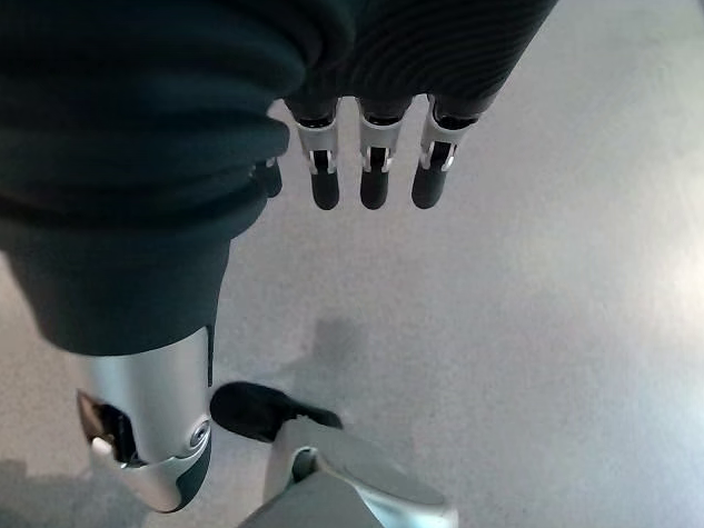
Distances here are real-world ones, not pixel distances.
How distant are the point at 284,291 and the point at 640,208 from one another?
710mm

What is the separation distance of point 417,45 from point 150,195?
6.5 cm

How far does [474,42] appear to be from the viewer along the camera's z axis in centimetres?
8.2

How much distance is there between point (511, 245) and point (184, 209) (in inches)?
26.48

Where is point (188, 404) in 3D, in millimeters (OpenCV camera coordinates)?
(-51, 44, 106)

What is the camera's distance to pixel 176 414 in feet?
0.341

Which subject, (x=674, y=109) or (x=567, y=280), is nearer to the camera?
(x=567, y=280)

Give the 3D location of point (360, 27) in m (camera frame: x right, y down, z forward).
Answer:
(0.002, -0.049, 0.075)

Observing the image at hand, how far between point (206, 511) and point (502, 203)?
0.701 m

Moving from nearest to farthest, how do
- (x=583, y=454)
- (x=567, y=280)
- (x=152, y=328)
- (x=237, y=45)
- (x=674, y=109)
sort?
(x=237, y=45) → (x=152, y=328) → (x=583, y=454) → (x=567, y=280) → (x=674, y=109)

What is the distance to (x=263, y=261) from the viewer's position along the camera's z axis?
0.588 m

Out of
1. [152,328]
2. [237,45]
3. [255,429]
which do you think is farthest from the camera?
[255,429]

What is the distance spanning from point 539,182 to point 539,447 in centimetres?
47.6

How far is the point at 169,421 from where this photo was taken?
0.343ft

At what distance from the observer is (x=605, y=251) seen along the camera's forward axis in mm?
680

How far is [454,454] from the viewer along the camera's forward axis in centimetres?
53.9

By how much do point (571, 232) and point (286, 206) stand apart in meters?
0.531

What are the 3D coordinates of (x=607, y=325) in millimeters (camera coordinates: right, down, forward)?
(451, 109, 637)

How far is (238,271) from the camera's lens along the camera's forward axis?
576 millimetres

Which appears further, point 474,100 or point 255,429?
point 255,429

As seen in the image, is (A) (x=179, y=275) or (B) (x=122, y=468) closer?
(A) (x=179, y=275)

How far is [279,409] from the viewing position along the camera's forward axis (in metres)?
0.504

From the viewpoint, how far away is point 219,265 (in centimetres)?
8.3
